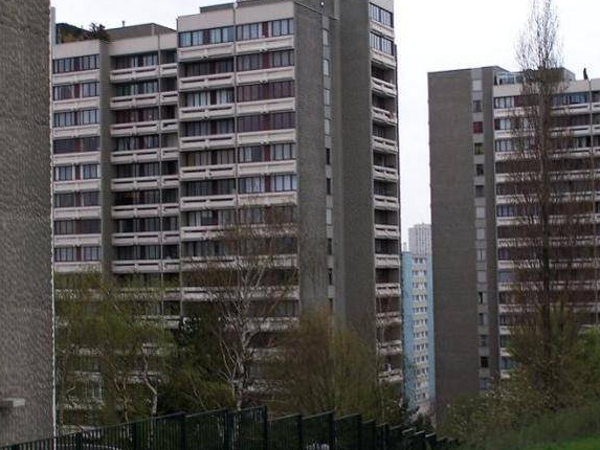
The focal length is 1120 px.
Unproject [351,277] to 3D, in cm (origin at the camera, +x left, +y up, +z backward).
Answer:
(-287, -296, -6250)

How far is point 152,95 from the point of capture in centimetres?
6514

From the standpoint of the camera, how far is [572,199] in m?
36.8

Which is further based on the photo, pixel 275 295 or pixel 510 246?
pixel 275 295

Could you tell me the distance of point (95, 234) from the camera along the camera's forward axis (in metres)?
65.7

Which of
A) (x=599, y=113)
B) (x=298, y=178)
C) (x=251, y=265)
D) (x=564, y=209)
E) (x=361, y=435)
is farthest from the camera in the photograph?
(x=599, y=113)

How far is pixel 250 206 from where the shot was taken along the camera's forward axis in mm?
53133

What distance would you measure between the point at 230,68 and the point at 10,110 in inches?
1478

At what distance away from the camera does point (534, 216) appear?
3669 cm

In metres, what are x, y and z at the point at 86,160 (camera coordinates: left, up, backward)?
(12.60, 3.80, -65.92)

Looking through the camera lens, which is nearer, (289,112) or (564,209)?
(564,209)

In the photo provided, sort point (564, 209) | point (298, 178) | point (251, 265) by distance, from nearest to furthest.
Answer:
point (564, 209)
point (251, 265)
point (298, 178)

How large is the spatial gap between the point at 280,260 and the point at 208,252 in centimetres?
1346

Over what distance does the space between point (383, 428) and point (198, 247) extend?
3857 cm

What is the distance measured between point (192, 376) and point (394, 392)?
7.76 meters

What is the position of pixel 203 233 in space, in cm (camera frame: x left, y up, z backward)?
(522, -48, -6052)

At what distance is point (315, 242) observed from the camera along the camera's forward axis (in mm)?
57812

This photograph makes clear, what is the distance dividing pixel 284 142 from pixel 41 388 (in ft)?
116

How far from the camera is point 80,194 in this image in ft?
217

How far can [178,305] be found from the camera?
58.8m

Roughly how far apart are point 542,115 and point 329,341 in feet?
34.4

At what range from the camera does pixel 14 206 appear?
24010 mm

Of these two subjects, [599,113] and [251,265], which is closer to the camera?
[251,265]
